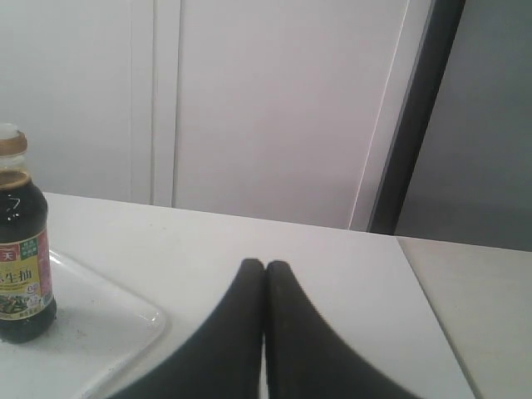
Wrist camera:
Question: Distance from the end of the fingers to the tray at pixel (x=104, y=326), please. (Unit: centimetres) Roughly is fine. Leave out the unit.
Answer: 43

Question: Distance from the end of the fingers to the cap, please. (Unit: centimetres) Roughly is fine. Leave out the unit.
Answer: 36

